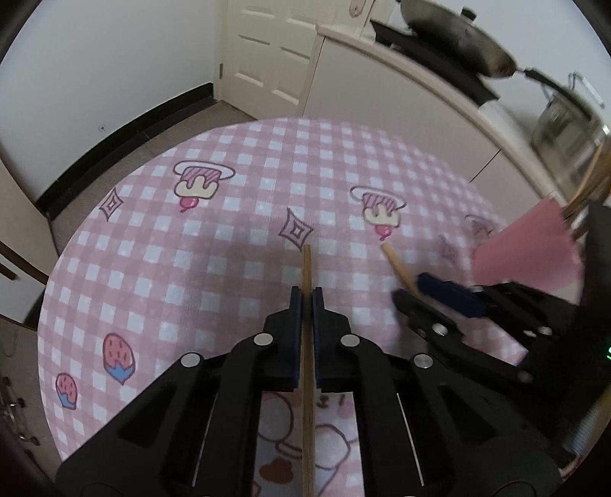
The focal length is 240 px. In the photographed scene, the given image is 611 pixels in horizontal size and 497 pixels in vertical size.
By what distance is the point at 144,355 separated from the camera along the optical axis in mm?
102

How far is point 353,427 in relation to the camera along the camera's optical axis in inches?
4.24

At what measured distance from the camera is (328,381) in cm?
6.3

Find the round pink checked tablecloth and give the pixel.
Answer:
(214,245)

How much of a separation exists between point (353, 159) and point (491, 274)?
0.171 metres

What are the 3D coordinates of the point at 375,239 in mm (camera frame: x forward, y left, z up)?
(177, -52, -3)

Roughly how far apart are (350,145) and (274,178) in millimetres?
94

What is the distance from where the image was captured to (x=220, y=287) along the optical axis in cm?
13.5

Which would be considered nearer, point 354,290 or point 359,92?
point 354,290

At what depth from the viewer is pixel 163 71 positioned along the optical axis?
0.898m

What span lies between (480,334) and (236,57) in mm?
1501

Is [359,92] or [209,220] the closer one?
[209,220]

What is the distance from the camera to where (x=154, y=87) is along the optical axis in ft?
3.054

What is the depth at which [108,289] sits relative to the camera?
11.2 cm

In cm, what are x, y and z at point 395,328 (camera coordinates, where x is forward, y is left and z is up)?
(14.5, -6.0, -6.3)

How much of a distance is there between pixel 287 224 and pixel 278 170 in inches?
2.06

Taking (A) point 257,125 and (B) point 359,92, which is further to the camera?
(B) point 359,92

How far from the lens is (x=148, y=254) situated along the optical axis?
132 millimetres
